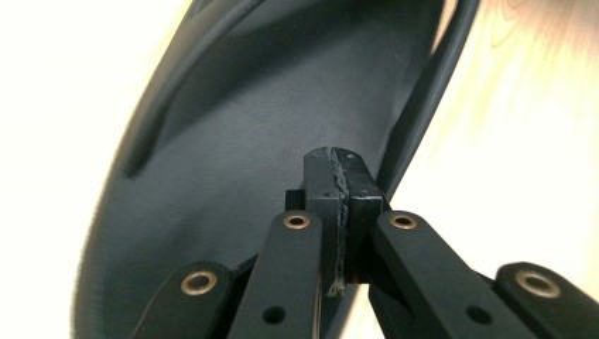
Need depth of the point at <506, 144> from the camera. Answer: 175 millimeters
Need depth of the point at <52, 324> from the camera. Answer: 101 millimeters
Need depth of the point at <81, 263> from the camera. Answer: 105 millimeters
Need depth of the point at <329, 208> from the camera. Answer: 78 millimeters
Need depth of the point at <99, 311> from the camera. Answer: 88 millimeters
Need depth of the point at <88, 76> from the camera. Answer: 127 millimeters
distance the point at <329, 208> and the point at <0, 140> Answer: 125 millimeters
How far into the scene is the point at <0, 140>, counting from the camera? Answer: 112 millimeters
